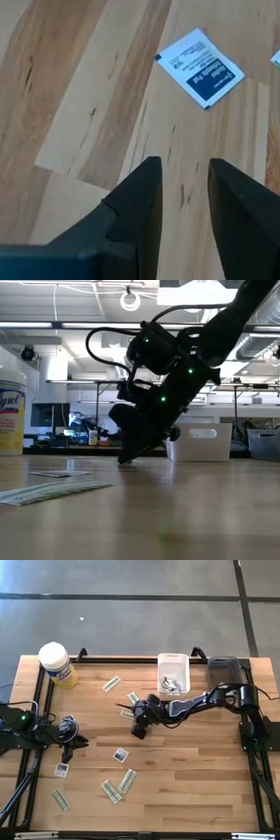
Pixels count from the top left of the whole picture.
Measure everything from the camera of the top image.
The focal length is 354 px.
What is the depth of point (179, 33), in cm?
25.6
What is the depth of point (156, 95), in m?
0.224
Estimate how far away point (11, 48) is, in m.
0.207
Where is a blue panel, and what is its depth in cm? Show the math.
Position in the image: (200, 68)
Edge pixels: (175, 43), (226, 94)
Apparent span = √((226 - 175)² + (94 - 43)²) = 72 px
Physical span ≈ 5.1 cm
Depth = focal length · physical span / apparent span = 354 · 5.1 / 72 = 25.1 cm
